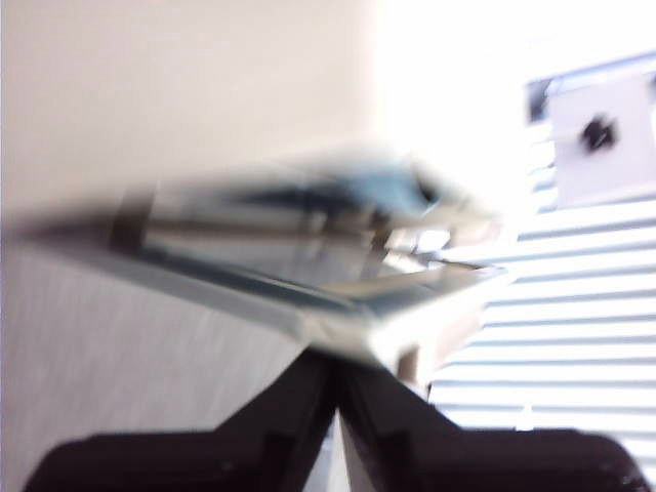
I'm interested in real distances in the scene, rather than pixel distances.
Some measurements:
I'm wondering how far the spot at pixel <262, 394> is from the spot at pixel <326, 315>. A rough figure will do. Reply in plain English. About 3 centimetres, straight-line.
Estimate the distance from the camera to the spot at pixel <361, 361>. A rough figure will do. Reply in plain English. Roughly 11 centimetres.
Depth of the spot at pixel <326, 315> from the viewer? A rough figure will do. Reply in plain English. About 11 centimetres from the camera.
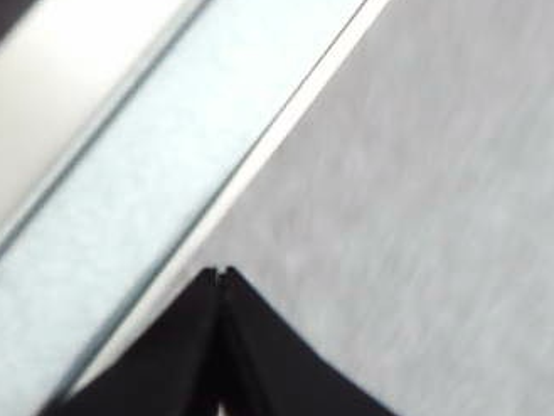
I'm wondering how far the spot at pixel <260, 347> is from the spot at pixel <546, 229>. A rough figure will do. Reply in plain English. About 16 centimetres, straight-line.
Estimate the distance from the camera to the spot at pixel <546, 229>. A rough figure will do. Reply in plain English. Roughly 24 centimetres.
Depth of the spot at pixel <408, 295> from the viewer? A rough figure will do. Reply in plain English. About 23 centimetres from the camera.
